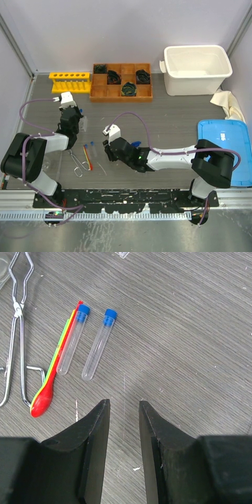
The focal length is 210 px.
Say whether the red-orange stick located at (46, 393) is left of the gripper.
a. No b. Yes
b
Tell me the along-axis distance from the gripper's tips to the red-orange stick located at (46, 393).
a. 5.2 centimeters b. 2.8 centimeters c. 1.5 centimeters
a
